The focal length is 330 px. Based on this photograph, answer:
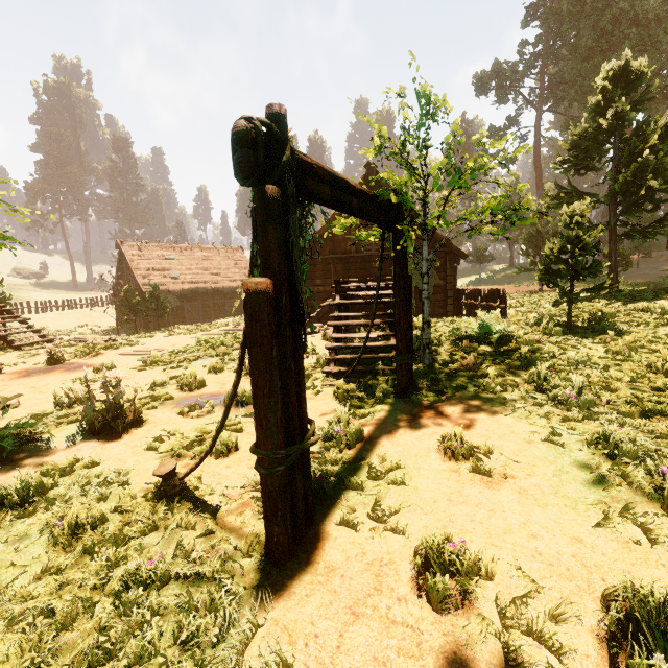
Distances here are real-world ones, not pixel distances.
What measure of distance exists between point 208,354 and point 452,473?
9.04 metres

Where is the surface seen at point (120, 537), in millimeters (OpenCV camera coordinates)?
(-2131, 2026, 3334)

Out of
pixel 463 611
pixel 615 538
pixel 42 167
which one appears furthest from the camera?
pixel 42 167

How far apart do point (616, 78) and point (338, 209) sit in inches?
614

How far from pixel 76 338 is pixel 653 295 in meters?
23.9

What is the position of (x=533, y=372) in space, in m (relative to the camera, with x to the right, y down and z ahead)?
(3.82, 0.73, 6.38)

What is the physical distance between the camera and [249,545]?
307 centimetres

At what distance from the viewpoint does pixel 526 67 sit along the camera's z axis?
36469mm

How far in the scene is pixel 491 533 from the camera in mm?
2881

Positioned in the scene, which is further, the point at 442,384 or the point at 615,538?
the point at 442,384

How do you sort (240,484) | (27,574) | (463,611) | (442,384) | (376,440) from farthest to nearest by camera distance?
(442,384) > (376,440) > (240,484) > (27,574) > (463,611)

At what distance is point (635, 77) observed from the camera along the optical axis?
11914 mm

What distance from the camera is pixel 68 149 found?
65875 millimetres

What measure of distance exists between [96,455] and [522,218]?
8852mm

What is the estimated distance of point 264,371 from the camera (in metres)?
2.63

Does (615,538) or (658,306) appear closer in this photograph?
(615,538)

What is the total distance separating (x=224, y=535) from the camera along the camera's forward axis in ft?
10.5

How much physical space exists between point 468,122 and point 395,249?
6062 cm

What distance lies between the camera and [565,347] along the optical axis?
7.78m

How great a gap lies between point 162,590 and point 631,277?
37.7m

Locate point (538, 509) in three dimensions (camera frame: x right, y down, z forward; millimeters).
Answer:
(1869, 1611, 3059)

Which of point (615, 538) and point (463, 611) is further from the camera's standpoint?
point (615, 538)

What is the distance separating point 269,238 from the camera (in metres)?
2.68
